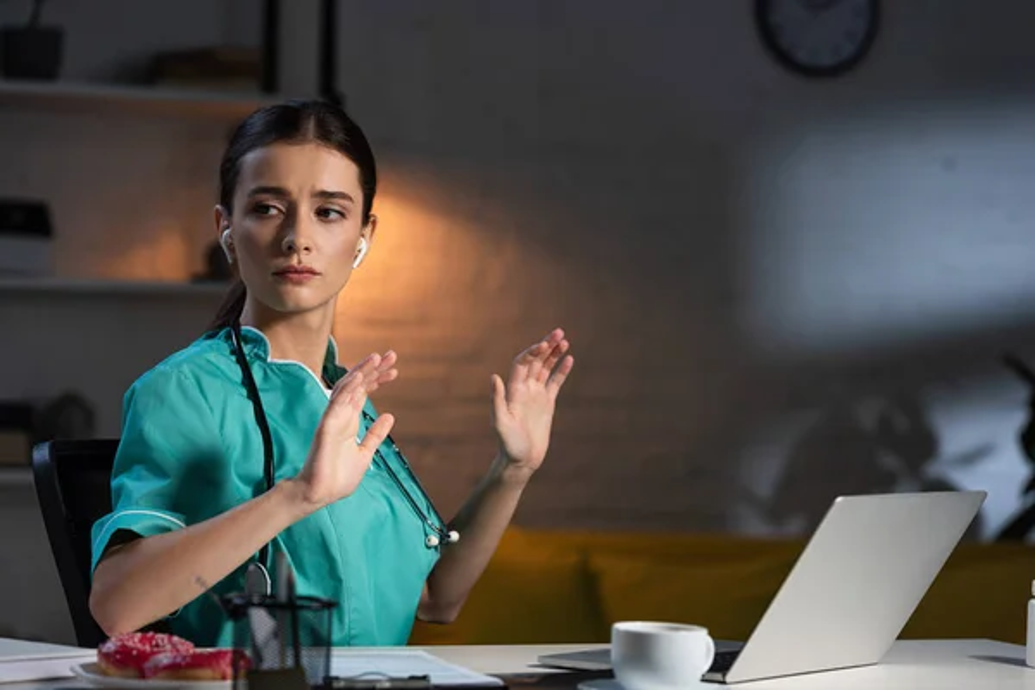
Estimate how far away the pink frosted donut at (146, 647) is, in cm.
223.1
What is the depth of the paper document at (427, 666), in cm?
235.3
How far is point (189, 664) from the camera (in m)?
2.206
